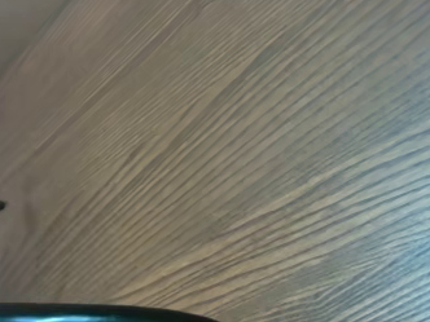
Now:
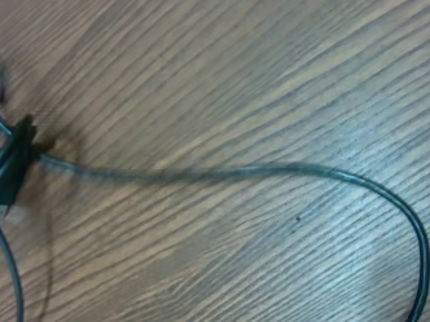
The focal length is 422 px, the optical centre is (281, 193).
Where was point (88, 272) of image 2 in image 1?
[242, 270]
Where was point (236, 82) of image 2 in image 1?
[393, 108]
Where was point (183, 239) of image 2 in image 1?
[331, 251]
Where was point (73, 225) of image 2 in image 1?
[231, 228]
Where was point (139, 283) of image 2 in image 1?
[287, 286]
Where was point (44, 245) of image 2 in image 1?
[206, 242]
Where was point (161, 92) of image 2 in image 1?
[319, 115]
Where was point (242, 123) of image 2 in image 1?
[397, 147]
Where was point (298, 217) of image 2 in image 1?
out of view
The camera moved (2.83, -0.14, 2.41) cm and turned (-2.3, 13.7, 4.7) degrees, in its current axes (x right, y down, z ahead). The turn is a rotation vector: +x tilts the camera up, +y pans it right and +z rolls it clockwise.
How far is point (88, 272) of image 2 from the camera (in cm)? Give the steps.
Match in image 1: (242, 270)
Lens distortion: small
Without the rotation = (242, 270) rotated by (2.3, -13.7, -4.7) degrees = (143, 263)
Parallax in x = 143 - 88 = 55 px
Pixels from centre = 143 - 281 = -138 px
Depth = (focal length * move right - pixels from centre * move ahead) / parallax = (422 * 2.83 - (-138) * 2.41) / 55 = (1194.26 - (-332.58)) / 55 = 1526.84 / 55 = 27.8 cm
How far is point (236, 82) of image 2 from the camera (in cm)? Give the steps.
Match in image 1: (393, 108)
Lens distortion: small
Without the rotation = (393, 108) rotated by (2.3, -13.7, -4.7) degrees = (282, 89)
Parallax in x = 282 - 236 = 46 px
Pixels from centre = 282 - 281 = 1 px
Depth = (focal length * move right - pixels from centre * move ahead) / parallax = (422 * 2.83 - 1 * 2.41) / 46 = (1194.26 - 2.41) / 46 = 1191.85 / 46 = 25.9 cm
